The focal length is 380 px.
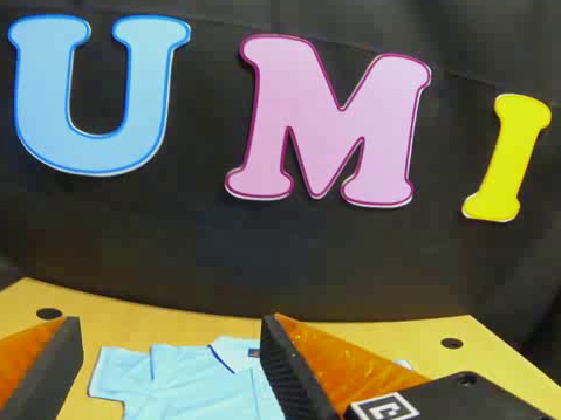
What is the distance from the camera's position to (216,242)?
675 mm

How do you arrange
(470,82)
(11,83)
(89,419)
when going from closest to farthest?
1. (89,419)
2. (11,83)
3. (470,82)

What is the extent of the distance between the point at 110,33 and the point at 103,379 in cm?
63.9

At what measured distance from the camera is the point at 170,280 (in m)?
0.695

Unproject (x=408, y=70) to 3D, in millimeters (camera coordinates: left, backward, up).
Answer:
(-246, -611, 267)

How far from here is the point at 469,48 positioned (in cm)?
61.3

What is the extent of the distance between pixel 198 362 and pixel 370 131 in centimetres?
52.1

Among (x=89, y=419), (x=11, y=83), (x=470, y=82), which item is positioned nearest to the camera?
(x=89, y=419)

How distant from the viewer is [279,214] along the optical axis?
0.669 m

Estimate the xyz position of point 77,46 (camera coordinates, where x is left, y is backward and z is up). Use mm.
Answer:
(337, -513, 318)

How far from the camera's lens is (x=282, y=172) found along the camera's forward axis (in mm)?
637

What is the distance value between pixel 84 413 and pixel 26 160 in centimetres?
51.3

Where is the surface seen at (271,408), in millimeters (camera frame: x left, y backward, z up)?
(-10, -474, -326)

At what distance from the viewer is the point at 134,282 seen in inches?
27.15

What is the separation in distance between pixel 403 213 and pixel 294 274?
0.796 feet

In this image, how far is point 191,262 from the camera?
0.685 m

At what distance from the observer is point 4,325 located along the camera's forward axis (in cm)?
48.8

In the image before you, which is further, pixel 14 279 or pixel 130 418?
pixel 14 279

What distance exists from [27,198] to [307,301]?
597 mm

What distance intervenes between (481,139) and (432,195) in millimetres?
166

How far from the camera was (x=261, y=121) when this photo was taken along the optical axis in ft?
1.986

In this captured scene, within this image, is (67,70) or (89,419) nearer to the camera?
(89,419)

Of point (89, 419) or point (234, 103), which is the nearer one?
point (89, 419)
